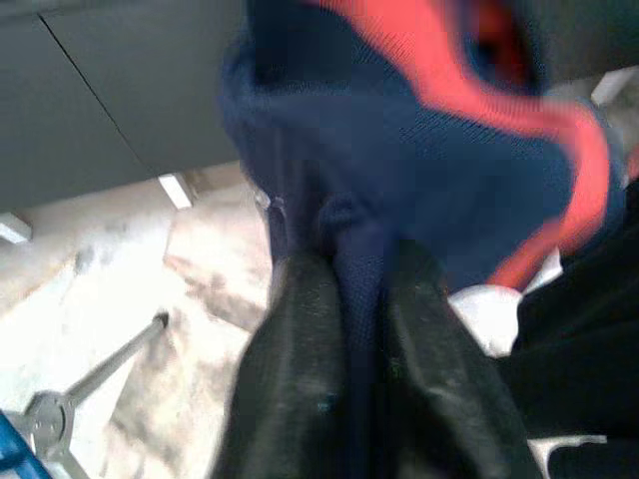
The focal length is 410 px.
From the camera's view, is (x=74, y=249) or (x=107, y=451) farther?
(x=74, y=249)

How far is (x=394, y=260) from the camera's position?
0.07 m

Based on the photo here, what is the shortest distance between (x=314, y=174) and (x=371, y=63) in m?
0.03

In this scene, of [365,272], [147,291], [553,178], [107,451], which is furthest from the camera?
[147,291]

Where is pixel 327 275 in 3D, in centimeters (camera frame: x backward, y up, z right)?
(-7.0, -0.7, 0.1)

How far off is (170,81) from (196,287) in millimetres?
450

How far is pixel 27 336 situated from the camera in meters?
0.84

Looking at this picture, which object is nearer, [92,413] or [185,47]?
[185,47]

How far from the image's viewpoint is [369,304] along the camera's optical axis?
2.70 inches

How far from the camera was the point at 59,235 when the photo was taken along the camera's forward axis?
0.95 metres

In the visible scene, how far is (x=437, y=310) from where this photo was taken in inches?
2.50

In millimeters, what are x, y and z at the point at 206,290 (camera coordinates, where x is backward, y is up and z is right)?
(-867, -115, -255)

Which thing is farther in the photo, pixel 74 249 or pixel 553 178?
pixel 74 249

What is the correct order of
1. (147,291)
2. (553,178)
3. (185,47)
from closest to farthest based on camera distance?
1. (553,178)
2. (185,47)
3. (147,291)

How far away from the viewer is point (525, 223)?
10.2 cm

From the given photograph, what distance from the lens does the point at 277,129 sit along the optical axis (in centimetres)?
9.6

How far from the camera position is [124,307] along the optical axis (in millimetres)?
858

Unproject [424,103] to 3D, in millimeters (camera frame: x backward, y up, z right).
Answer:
(-86, 29, 21)

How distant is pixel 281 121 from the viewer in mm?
95

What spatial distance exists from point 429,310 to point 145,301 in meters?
0.90

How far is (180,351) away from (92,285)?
267mm

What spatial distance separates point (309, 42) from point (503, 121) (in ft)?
0.16
